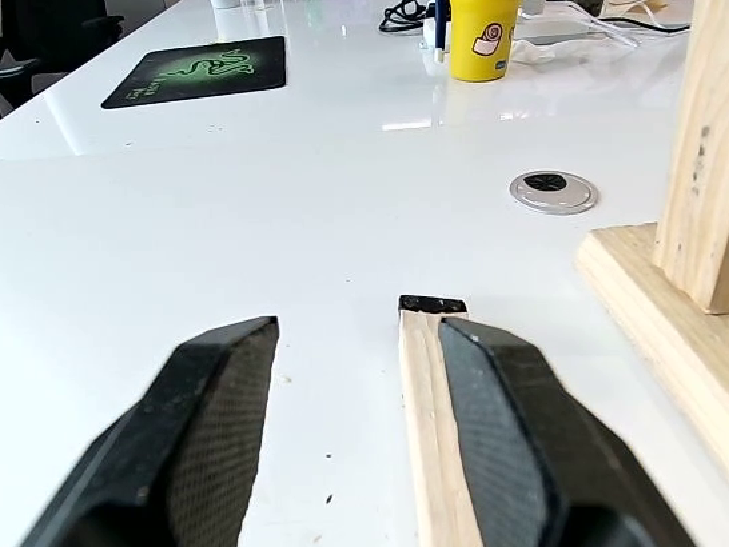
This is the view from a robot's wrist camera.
**Which one is closer up, the point at (690, 522) or the point at (188, 203)? Answer in a sentence.**
The point at (690, 522) is nearer the lens.

**Which one is closer up, the point at (533, 30) or the point at (215, 203)? Answer in a sentence.**
The point at (215, 203) is nearer the lens.

**Which one is closer up, the point at (243, 498) or the point at (305, 192)? Answer in a sentence.**
The point at (243, 498) is nearer the lens.

**Camera distance of the point at (514, 191)? Answer in a sentence.**
I'd say 31 cm.

